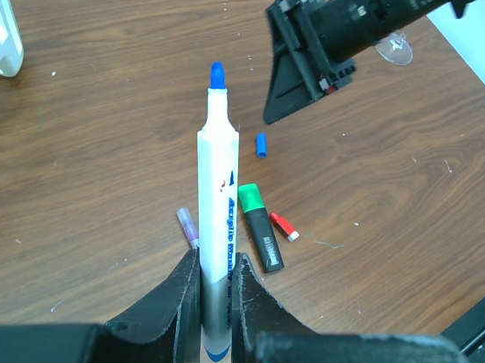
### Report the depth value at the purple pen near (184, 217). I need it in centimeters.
Roughly 37.7 centimeters from the viewpoint.

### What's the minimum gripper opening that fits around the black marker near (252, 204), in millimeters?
Approximately 24 millimeters.

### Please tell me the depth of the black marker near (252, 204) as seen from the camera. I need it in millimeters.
394 millimeters.

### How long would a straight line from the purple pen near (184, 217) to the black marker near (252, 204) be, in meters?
roughly 0.079 meters

